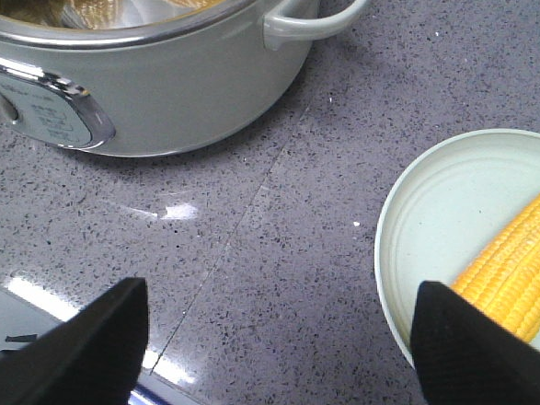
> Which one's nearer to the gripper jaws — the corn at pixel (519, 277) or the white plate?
the corn
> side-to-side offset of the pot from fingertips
left: 0.057 meters
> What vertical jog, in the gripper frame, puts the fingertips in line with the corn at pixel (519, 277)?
down: 0.069 meters
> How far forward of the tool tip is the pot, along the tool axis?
~0.133 meters
